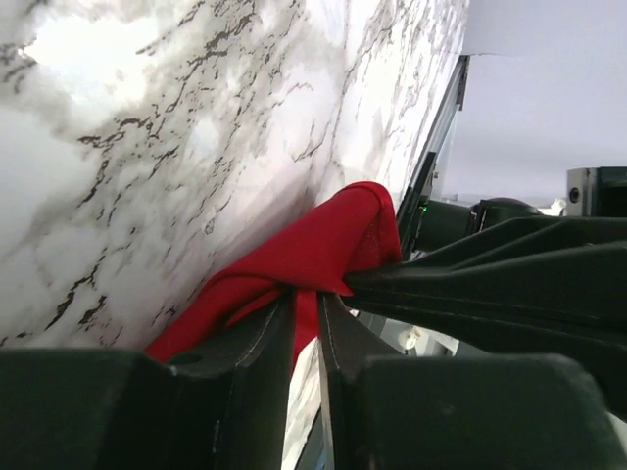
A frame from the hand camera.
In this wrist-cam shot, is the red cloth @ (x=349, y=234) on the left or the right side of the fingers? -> right
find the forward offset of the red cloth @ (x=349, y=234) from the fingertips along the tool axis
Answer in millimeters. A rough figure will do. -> 9
